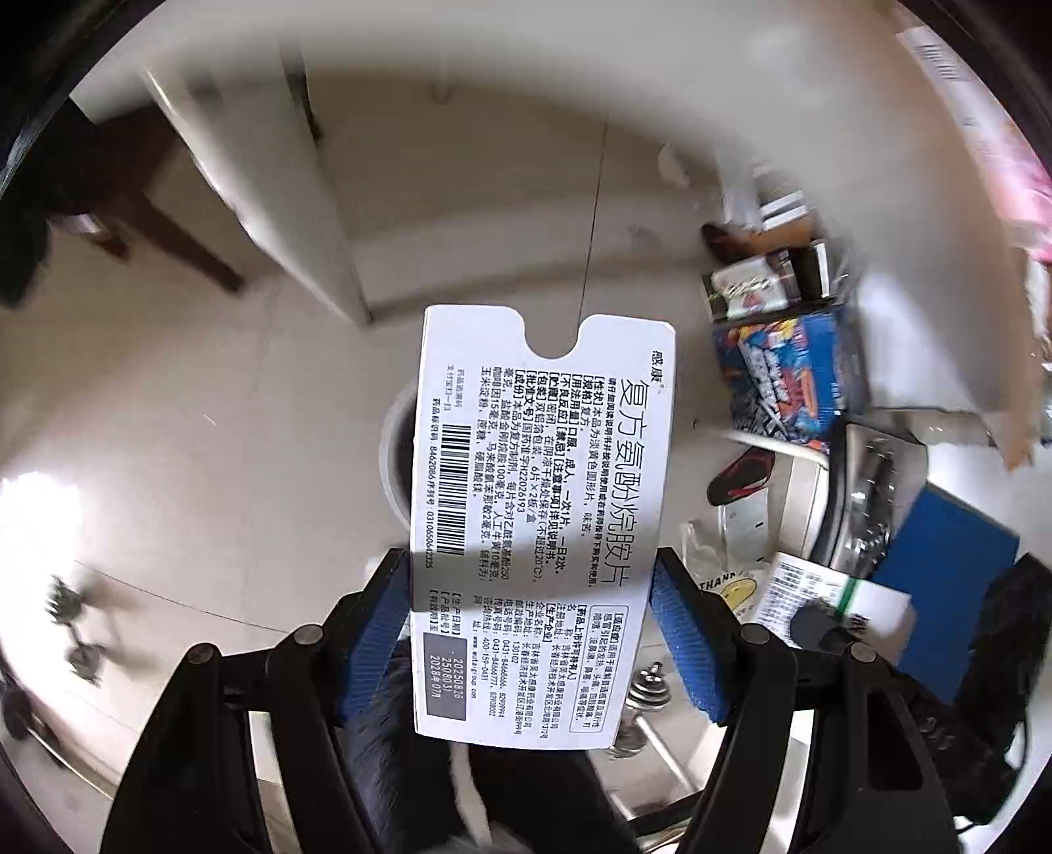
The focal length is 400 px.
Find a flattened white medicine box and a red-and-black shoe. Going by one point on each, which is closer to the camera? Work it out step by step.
Flattened white medicine box: pixel (536, 500), depth ≈ 11.1 cm
Red-and-black shoe: pixel (740, 477), depth ≈ 85.6 cm
Comparison: 11.1 < 85.6
Answer: flattened white medicine box
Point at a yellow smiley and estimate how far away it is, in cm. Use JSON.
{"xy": [741, 594], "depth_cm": 79.7}
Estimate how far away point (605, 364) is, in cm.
11.0
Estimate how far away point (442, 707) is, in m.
0.112
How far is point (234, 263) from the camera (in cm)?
56.7
